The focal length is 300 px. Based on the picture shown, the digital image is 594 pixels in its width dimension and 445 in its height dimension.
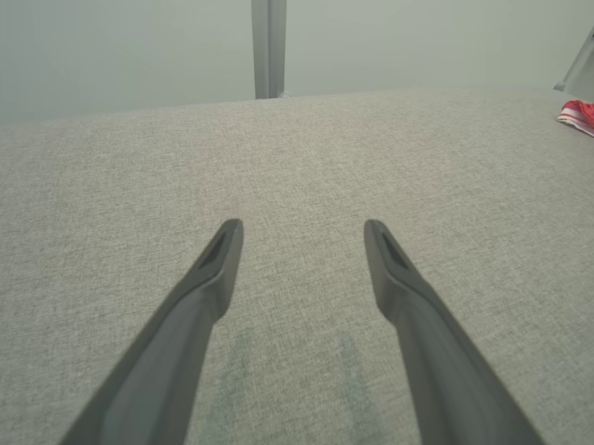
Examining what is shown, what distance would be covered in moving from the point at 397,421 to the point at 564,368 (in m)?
0.092

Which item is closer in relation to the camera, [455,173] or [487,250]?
[487,250]

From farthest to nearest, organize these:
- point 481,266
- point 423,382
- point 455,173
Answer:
point 455,173, point 481,266, point 423,382

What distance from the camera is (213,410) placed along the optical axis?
0.120 metres

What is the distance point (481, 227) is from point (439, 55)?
2.443 ft

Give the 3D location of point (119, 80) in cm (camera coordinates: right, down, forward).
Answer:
(-33.7, -27.2, 55.4)

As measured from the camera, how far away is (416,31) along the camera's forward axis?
69.2 cm

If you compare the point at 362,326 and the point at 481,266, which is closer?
the point at 362,326

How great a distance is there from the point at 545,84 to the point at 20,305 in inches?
51.91

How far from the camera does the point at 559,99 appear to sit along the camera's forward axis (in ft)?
1.413

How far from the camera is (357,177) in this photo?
0.232 meters

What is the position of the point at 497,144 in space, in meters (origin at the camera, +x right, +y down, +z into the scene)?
(0.195, -0.076, 0.288)

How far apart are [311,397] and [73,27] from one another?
659 mm

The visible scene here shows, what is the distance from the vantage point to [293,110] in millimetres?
329

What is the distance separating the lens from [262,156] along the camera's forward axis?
0.248 m

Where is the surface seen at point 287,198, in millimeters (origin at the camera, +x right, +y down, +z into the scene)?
(-6, -17, 209)

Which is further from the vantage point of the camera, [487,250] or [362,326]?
[487,250]

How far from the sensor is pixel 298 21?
1.972 ft

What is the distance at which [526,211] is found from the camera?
0.219 m

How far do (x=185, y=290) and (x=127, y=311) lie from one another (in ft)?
0.309

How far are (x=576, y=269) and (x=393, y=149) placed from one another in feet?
0.502

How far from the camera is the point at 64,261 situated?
0.162 metres

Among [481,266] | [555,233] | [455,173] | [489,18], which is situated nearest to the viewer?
[481,266]
